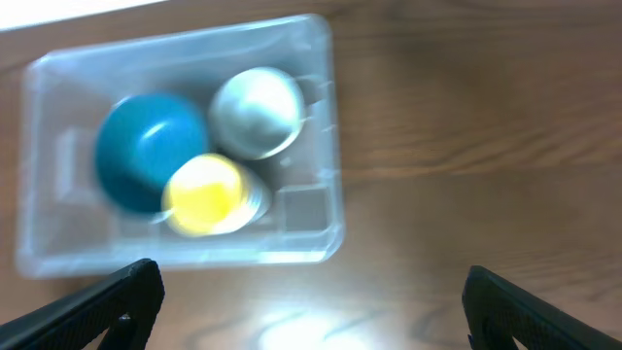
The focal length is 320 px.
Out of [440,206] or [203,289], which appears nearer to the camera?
[440,206]

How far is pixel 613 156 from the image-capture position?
1.373ft

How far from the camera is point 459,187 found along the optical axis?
444mm

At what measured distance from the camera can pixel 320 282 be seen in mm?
457

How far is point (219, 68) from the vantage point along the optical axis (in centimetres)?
44.7

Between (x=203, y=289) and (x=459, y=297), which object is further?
(x=203, y=289)

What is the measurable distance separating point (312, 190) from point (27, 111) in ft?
1.800

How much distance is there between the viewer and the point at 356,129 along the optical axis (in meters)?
0.476

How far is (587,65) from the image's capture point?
0.437 meters

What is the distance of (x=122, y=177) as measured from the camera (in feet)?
1.432

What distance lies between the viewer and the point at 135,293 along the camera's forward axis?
0.271 ft

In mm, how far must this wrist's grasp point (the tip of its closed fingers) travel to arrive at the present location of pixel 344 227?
372

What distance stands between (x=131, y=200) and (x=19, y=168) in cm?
31.6

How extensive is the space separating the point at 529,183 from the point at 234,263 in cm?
43.7

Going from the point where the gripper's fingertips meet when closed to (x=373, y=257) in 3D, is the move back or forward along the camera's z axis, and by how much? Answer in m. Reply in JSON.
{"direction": "forward", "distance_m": 0.355}

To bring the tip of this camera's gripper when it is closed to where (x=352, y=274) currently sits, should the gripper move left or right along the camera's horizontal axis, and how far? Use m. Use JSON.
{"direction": "right", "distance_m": 0.063}

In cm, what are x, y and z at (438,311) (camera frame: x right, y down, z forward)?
(17.9, 18.8, 42.8)

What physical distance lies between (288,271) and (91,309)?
0.413m

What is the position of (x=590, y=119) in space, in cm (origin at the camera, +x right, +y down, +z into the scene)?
(38.7, -7.5, 42.8)

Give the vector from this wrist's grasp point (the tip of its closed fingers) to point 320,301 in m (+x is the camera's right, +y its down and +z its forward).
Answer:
(0.018, 0.150, 0.359)

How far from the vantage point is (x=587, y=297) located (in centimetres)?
40.3

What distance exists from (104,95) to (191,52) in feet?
0.621

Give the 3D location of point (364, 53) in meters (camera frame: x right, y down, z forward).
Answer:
(0.088, -0.186, 0.488)

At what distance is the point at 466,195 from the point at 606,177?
0.179 metres
